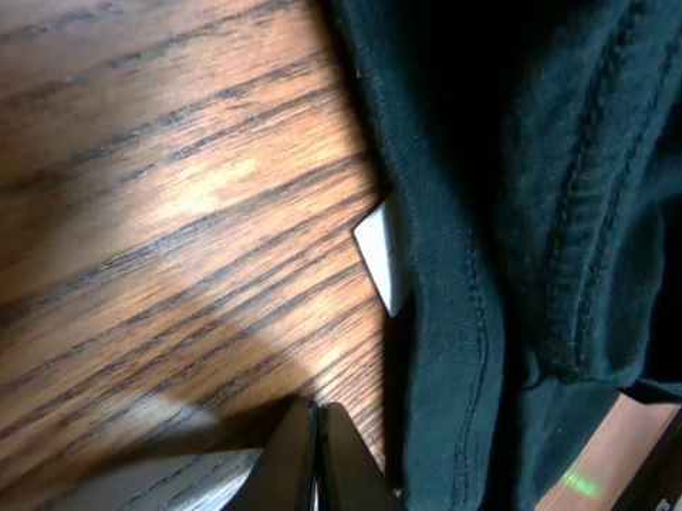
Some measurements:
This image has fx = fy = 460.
Measured from the camera, the point at <414, 172> is 8.8 centimeters away.
Measured from the camera, the small white tag at pixel <381, 253> is 9.7 centimeters away.
Between the point at <414, 172> and the small white tag at pixel <381, 253>, the distance is 1.9 centimeters.
